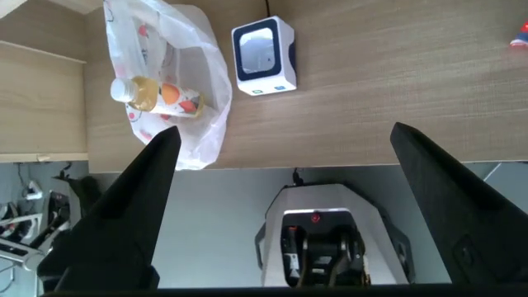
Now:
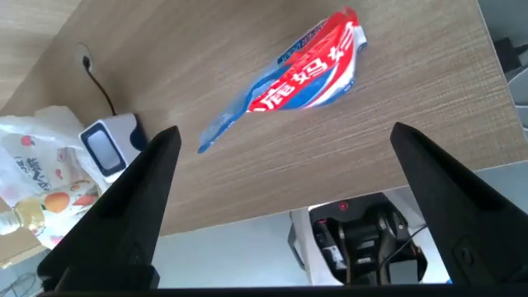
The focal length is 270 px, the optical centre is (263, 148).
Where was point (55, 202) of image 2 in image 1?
[168, 92]
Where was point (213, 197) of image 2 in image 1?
[365, 129]
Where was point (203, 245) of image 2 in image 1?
[207, 224]
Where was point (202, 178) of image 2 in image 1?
[359, 107]
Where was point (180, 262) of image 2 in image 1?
[173, 235]
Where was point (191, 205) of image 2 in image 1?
[330, 133]
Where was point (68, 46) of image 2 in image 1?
out of view
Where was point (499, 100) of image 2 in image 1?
out of view
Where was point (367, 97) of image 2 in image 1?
out of view
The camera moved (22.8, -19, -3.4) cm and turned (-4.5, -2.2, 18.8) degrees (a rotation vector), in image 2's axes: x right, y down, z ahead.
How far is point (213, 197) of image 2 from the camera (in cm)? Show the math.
Same point in image 1: (365, 129)
Lens distortion: small
Corrected for the turn = (365, 129) rotated by (4.5, 2.2, -18.8) degrees = (363, 73)
Shift in x = 363 - 213 = 150 px
Pixels from centre = 363 - 263 = 100 px
Depth = (focal length * move right - pixels from centre * move ahead) / shift = (270 * 22.8 - 100 * (-3.4)) / 150 = (6156 - (-340)) / 150 = 6496 / 150 = 43.3 cm
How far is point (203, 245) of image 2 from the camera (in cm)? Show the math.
Same point in image 1: (207, 224)
Lens distortion: small
Corrected for the turn = (207, 224) rotated by (4.5, 2.2, -18.8) degrees = (242, 213)
Shift in x = 242 - 203 = 39 px
Pixels from centre = 242 - 263 = -21 px
Depth = (focal length * move right - pixels from centre * move ahead) / shift = (270 * 22.8 - (-21) * (-3.4)) / 39 = (6156 - 71.4) / 39 = 6084.6 / 39 = 156.0 cm
